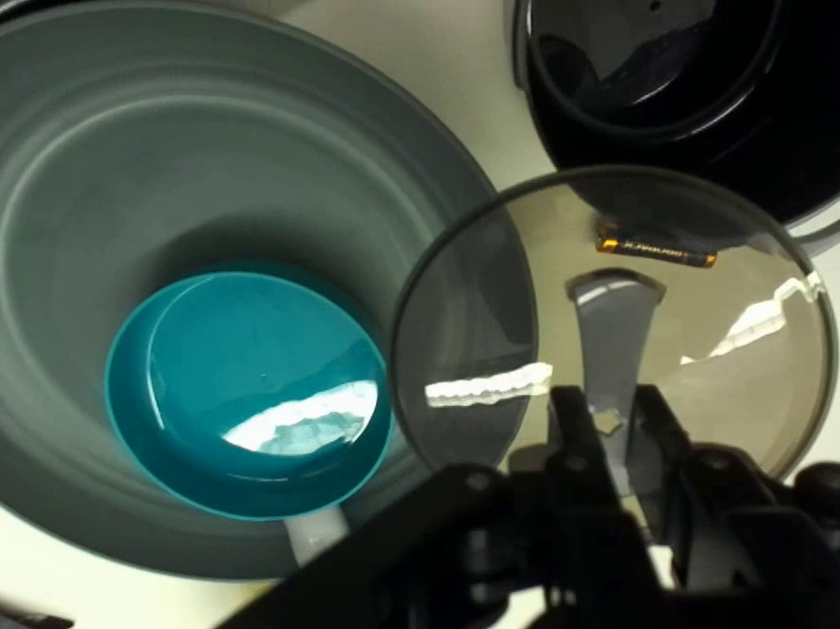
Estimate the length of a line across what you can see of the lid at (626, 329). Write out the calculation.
Real span ≈ 10.8 cm
Opposite edges: (400, 298), (834, 358)
Span in pixels = √((834 − 400)² + (358 − 298)²) = 438 px
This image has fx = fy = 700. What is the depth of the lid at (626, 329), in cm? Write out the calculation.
Depth = focal length × real span / span in pixels = 700 × 10.8 / 438 = 17.3 cm
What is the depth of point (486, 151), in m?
0.269
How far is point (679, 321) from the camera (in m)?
0.165
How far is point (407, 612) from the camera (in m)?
0.100
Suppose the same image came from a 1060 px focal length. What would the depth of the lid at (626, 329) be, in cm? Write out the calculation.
Depth = focal length × real span / span in pixels = 1060 × 10.8 / 438 = 26.1 cm
